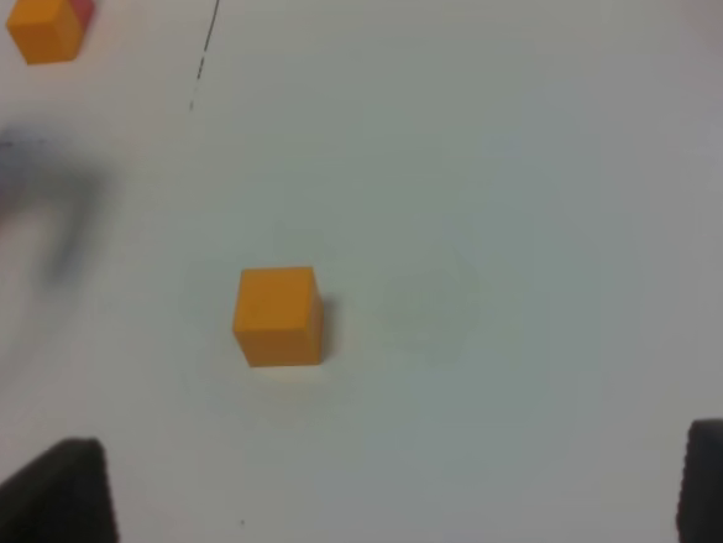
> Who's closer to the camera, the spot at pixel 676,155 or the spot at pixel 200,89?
spot at pixel 676,155
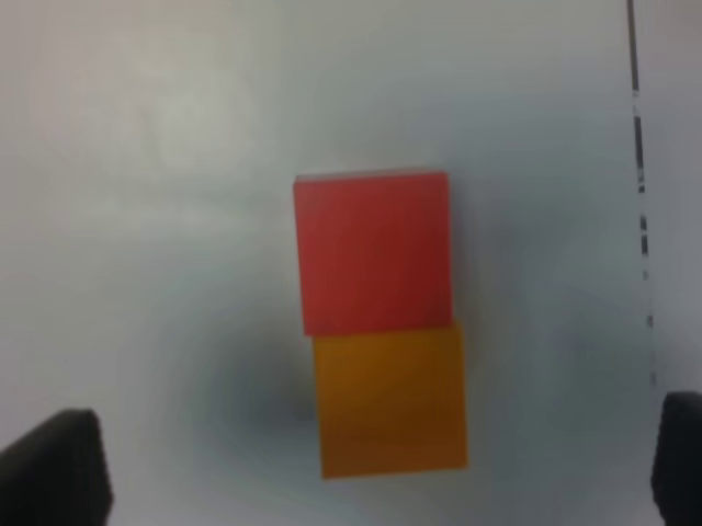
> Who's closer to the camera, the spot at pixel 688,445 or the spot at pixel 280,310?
spot at pixel 688,445
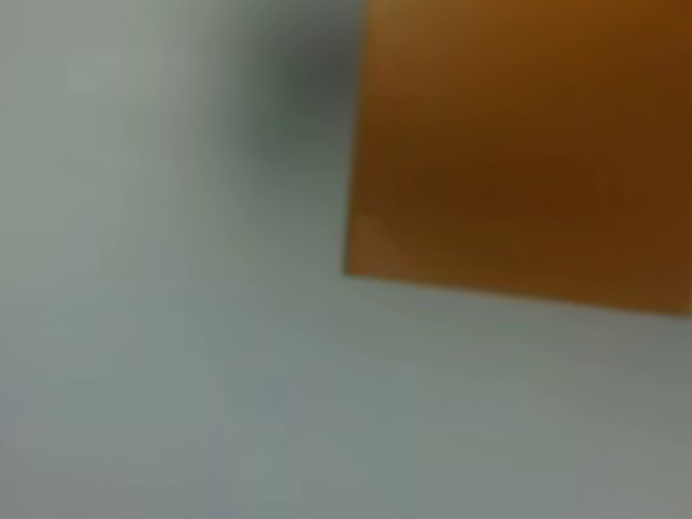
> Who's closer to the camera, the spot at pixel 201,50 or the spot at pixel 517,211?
spot at pixel 517,211
